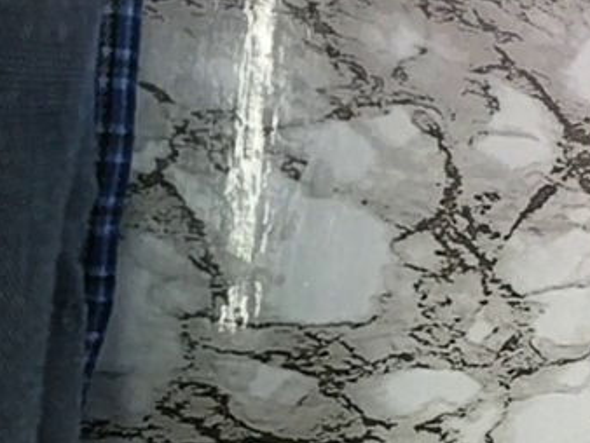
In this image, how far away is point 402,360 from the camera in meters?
0.101

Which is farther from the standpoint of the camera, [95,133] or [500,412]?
[500,412]

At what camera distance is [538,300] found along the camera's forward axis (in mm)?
108

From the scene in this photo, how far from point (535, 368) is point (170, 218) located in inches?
3.02

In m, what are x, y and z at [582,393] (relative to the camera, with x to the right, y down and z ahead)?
(0.063, 0.036, 0.114)

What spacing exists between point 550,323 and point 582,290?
0.033 feet

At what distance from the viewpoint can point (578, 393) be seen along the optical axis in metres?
0.114

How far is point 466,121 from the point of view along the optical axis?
0.332 feet

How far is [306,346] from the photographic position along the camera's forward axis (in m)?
0.097

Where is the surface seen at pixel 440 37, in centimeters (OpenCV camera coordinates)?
(2.6, -3.2, 9.9)

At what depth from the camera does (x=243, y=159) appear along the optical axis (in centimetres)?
9.2

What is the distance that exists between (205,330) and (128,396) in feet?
0.055

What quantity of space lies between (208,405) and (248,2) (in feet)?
0.216

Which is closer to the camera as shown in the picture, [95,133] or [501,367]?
[95,133]

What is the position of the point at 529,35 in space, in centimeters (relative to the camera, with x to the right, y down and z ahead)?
(4.5, -3.5, 10.4)

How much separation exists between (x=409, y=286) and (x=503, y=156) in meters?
0.030

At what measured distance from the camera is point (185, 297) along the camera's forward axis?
0.091 metres

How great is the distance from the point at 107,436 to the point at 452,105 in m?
0.082

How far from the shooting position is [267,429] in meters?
0.096

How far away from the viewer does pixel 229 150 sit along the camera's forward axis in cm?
9.1

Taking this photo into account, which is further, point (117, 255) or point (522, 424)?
point (522, 424)
